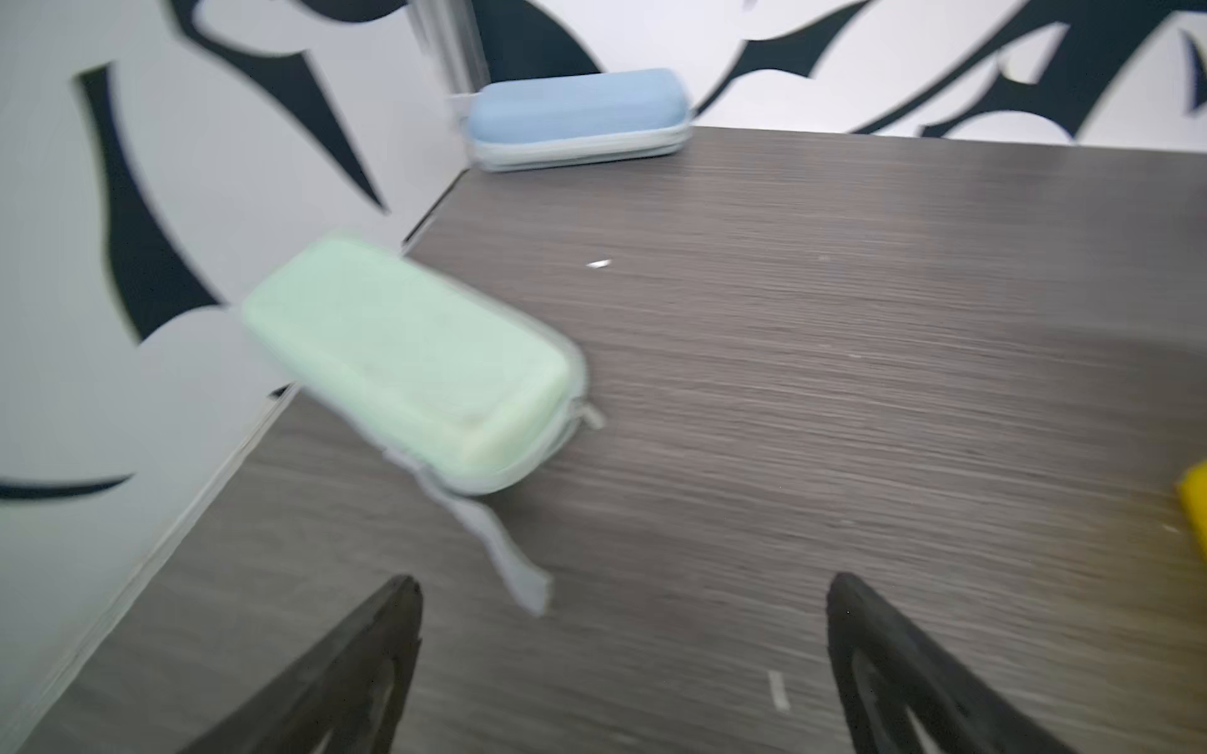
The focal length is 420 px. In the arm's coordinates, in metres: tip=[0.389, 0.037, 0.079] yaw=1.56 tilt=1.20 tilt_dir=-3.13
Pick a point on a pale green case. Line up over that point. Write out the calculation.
Pale green case: at (404, 352)
Where the gripper would land: (618, 665)
Error right in the image: about -0.086 m
Error up in the image: about 0.097 m
Image right, in the arm's axes = (cos(yaw), sin(yaw)) = (cos(1.56), sin(1.56)) = (0.011, 1.000)
Image up, in the arm's axes = (-sin(yaw), cos(yaw)) = (-1.000, 0.011)
Move = error right * image right + error up * image up = -0.086 * (0.011, 1.000) + 0.097 * (-1.000, 0.011) = (-0.098, -0.085) m
New position = tip + move = (0.389, 0.037) + (-0.098, -0.085) = (0.291, -0.048) m
Distance to move = sqrt((-0.098)^2 + (-0.085)^2) = 0.130 m
Lined up before the move (within 0.02 m)? 0.130 >= 0.02, so no
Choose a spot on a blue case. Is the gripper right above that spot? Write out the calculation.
Blue case: at (574, 110)
Where the gripper would land: (618, 665)
Error right in the image: about -0.025 m
Error up in the image: about 0.323 m
Image right, in the arm's axes = (cos(yaw), sin(yaw)) = (cos(1.56), sin(1.56)) = (0.011, 1.000)
Image up, in the arm's axes = (-sin(yaw), cos(yaw)) = (-1.000, 0.011)
Move = error right * image right + error up * image up = -0.025 * (0.011, 1.000) + 0.323 * (-1.000, 0.011) = (-0.323, -0.021) m
New position = tip + move = (0.389, 0.037) + (-0.323, -0.021) = (0.066, 0.016) m
Distance to move = sqrt((-0.323)^2 + (-0.021)^2) = 0.324 m
Lined up (within 0.02 m)? 0.324 >= 0.02, so no
